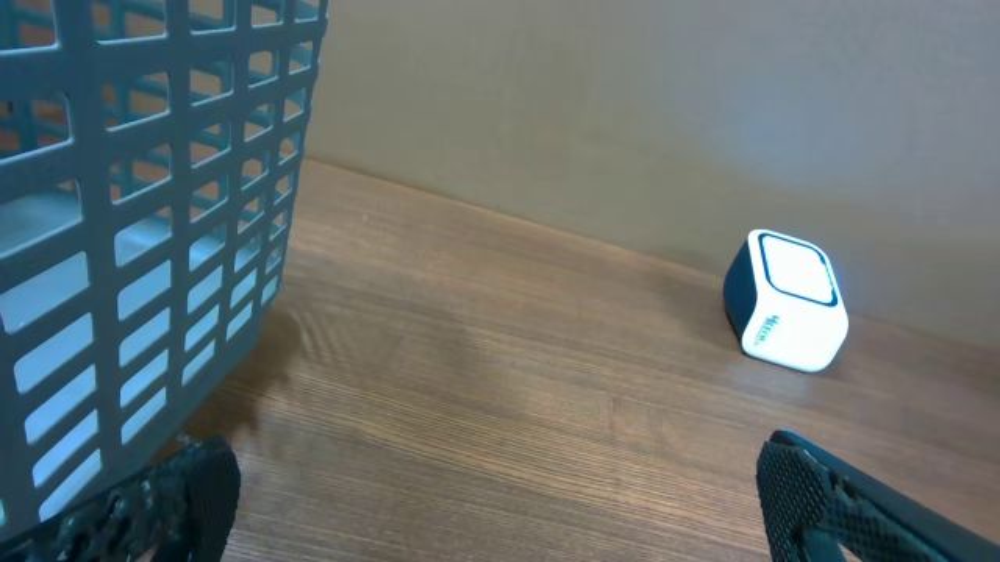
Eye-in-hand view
[request] For alignment with the white barcode scanner, what lateral step should the arm take in m?
[reply] 0.256 m right.
[request] Given the gripper's current pointing direction, how far ahead of the fingertips is the white barcode scanner in m?
[reply] 0.328 m.
